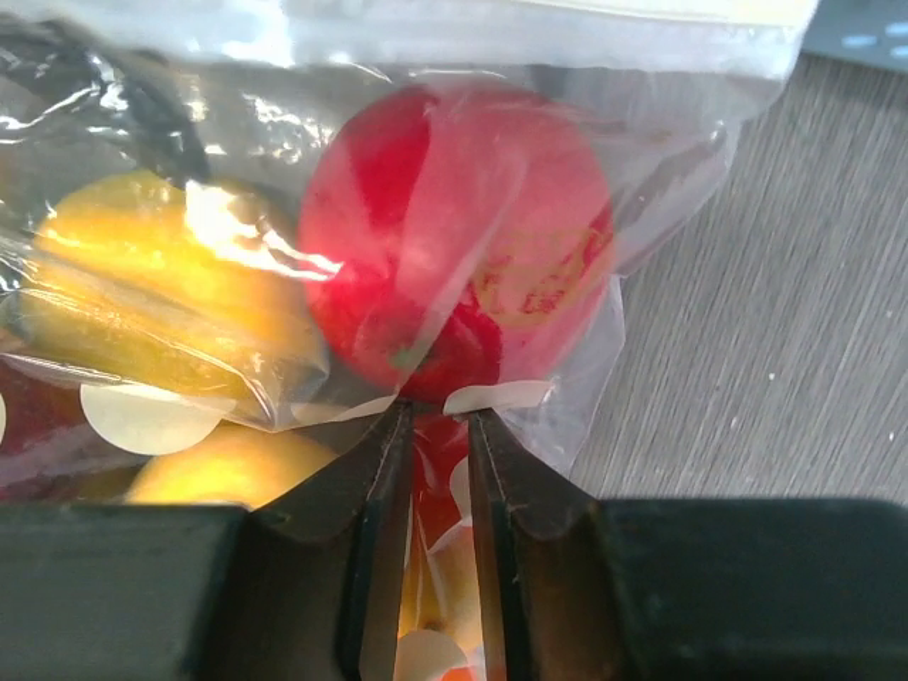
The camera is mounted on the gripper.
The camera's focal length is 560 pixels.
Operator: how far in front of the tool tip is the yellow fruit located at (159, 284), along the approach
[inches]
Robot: 1.0in
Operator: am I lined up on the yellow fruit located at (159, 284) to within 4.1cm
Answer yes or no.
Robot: no
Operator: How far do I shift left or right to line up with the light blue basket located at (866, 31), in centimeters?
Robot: 11.3cm right
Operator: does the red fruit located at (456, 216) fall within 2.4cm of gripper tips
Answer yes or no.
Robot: no
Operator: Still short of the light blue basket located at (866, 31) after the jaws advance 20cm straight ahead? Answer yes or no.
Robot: no
